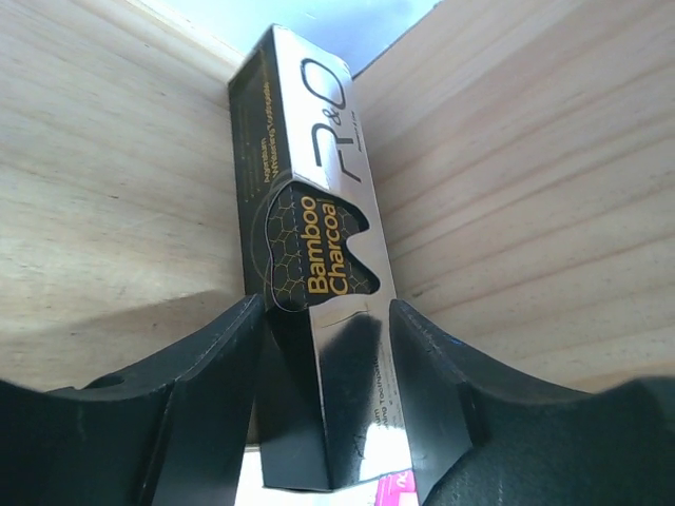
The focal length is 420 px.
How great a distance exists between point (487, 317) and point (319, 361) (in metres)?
0.065

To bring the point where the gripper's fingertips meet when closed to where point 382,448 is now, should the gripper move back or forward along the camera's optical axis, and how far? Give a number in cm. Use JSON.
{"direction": "back", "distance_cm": 1.9}

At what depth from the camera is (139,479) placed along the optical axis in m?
0.061

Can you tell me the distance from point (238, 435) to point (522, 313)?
0.099 meters

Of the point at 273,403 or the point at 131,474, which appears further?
the point at 273,403

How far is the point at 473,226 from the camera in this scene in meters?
0.163

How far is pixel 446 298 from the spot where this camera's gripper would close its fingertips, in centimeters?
5.0

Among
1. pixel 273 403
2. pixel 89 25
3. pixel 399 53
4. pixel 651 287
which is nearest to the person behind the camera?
pixel 651 287

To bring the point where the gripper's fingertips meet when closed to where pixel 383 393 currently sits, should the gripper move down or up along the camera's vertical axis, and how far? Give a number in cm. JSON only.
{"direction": "down", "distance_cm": 2.8}

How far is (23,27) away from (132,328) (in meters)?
0.114

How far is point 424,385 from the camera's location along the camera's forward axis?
9.4 cm

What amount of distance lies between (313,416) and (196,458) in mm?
50

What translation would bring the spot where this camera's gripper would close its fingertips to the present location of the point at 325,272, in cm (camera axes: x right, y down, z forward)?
(0.0, -1.3, -0.5)

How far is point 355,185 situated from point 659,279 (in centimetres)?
10.6

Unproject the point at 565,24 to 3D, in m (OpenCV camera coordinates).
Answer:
(0.089, -0.087, 0.154)

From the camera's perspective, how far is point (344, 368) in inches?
5.25

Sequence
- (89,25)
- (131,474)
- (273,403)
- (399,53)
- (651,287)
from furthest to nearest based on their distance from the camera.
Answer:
(399,53) > (89,25) > (273,403) > (651,287) > (131,474)

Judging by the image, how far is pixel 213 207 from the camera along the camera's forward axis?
0.566 feet

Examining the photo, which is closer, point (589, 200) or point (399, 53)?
point (589, 200)

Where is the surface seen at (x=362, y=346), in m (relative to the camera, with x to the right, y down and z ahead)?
(0.011, 0.031, 0.142)

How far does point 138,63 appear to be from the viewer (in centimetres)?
17.4

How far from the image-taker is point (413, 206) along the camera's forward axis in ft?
0.622

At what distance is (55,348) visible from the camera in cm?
11.6

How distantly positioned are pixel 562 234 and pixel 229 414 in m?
0.118

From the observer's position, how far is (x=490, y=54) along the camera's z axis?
0.580 ft

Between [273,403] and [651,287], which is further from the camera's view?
[273,403]

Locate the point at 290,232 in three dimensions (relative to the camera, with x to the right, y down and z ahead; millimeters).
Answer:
(-14, -9, 147)
